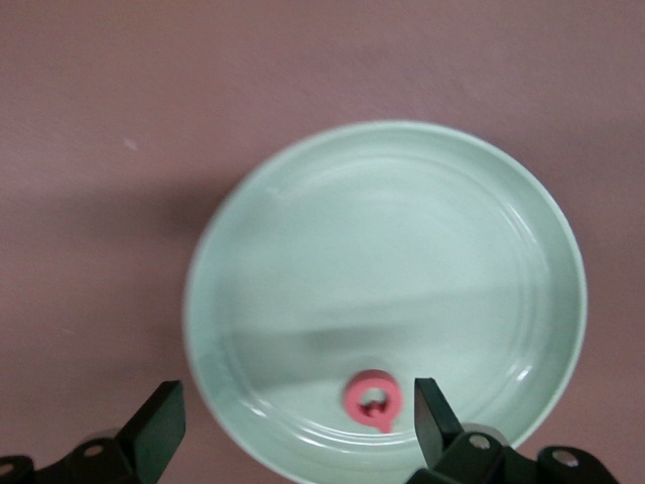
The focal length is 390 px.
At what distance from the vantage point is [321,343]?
21.6 cm

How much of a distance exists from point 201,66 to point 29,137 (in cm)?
9.3

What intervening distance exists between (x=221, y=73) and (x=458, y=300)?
0.555 ft

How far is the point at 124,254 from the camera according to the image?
20.6 centimetres

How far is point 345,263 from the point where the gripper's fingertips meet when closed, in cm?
6.9

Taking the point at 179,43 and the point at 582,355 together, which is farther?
the point at 582,355

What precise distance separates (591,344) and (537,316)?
0.04m

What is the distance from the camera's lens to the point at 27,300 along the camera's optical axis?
0.688 ft

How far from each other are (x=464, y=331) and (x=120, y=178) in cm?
20.0

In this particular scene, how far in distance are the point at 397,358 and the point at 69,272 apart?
0.18 meters

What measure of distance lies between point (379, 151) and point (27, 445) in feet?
0.86

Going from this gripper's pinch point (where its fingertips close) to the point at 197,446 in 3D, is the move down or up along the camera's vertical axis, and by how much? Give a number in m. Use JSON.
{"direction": "down", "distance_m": 0.061}

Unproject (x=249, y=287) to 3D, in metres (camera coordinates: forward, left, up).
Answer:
(0.208, 0.040, -0.024)

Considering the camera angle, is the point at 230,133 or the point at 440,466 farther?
the point at 230,133

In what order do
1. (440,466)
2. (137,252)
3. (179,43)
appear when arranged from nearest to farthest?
(440,466)
(179,43)
(137,252)

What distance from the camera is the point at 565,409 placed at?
0.23 metres

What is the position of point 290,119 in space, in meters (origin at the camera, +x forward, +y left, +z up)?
(0.193, 0.017, 0.062)

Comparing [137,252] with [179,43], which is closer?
[179,43]

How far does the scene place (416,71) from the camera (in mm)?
190

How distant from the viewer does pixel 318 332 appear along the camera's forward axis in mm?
215

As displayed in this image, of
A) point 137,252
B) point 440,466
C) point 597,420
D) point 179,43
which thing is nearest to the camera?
point 440,466

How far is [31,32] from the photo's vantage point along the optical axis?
18.3 cm

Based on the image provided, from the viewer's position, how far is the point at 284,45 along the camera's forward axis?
18.6 centimetres

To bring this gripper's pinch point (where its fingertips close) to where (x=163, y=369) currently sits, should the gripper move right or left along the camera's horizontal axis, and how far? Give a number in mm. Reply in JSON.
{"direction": "left", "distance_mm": 81}

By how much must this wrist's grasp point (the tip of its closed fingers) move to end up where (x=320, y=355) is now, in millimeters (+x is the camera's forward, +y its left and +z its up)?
(54, -9, -3)

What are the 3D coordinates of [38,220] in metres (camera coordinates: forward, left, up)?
(0.201, 0.149, 0.012)

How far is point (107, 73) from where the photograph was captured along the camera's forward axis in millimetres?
187
